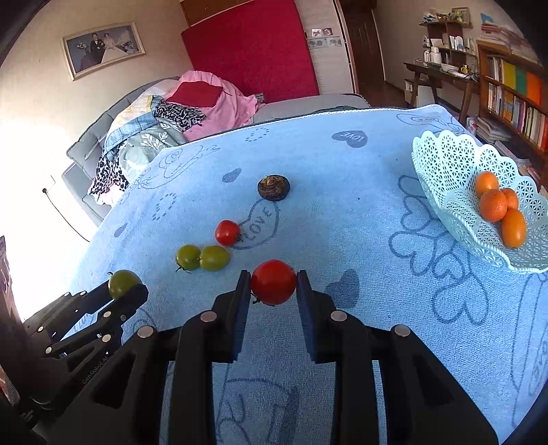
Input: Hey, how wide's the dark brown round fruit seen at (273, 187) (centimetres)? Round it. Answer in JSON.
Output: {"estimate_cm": 4}
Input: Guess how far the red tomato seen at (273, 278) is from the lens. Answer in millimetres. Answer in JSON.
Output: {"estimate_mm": 116}
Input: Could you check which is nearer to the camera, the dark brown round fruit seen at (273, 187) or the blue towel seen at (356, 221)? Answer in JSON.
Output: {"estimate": "blue towel"}
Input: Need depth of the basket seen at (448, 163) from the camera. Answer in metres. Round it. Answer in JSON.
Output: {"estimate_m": 0.19}
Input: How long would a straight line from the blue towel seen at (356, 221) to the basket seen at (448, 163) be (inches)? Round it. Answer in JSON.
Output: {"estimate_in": 6}
